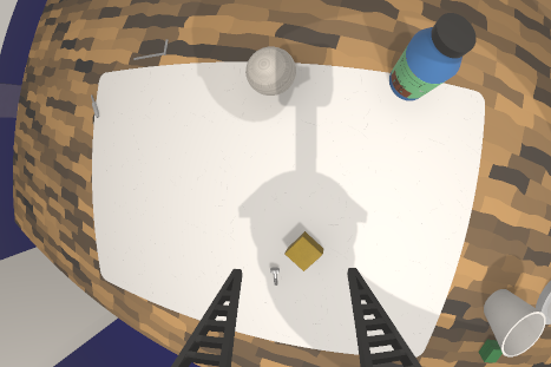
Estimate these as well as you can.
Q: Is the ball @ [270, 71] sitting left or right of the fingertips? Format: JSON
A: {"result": "left"}
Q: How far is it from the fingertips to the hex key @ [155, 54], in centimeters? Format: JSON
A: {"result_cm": 37.2}
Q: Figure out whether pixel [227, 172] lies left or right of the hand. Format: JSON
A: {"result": "left"}
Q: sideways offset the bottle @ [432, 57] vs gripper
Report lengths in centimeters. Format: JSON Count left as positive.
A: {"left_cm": -10.1}
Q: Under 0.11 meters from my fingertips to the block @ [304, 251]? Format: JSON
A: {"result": false}
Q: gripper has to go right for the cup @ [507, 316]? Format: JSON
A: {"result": true}
